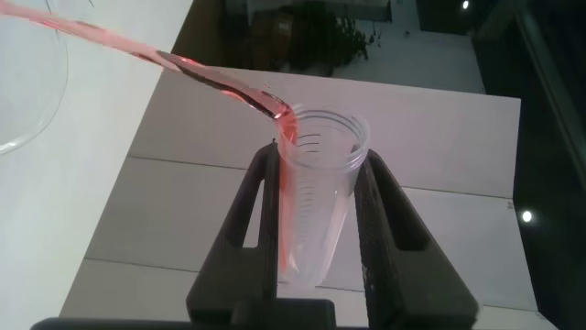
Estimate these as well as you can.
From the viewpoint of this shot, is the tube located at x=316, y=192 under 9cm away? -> no
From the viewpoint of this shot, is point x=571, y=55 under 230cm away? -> no
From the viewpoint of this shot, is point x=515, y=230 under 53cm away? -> no
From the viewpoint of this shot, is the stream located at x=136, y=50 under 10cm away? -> no
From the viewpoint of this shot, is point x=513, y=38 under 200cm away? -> no
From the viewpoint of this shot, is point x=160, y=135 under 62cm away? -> no
